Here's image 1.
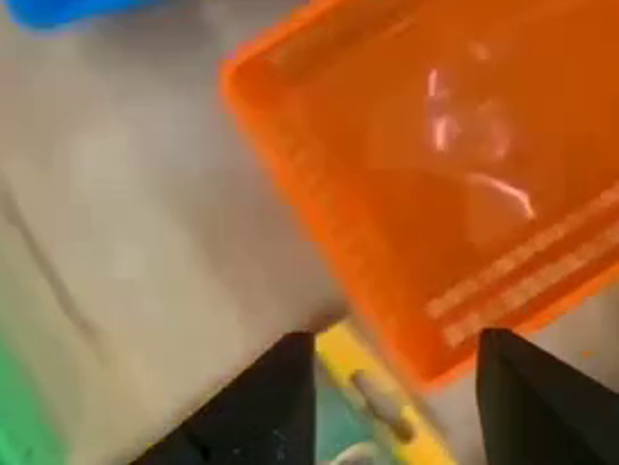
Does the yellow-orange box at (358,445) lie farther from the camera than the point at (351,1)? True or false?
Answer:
True
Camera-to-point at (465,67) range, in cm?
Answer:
25.8
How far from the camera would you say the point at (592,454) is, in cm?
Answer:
6.7
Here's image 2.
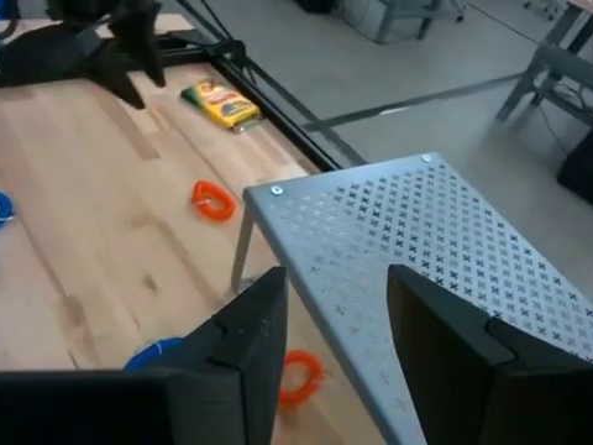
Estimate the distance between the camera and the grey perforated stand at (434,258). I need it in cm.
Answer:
30.9
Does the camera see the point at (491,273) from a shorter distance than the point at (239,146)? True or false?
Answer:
True
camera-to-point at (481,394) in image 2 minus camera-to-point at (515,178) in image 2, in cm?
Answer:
-224.2
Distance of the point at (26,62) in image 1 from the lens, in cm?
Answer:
26.3
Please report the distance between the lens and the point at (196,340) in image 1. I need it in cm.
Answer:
27.4
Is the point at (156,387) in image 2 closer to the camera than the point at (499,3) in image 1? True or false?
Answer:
True
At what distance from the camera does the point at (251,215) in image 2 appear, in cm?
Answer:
31.2
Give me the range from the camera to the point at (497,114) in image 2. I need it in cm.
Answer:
283.6
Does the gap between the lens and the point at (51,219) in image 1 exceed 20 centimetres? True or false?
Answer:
True
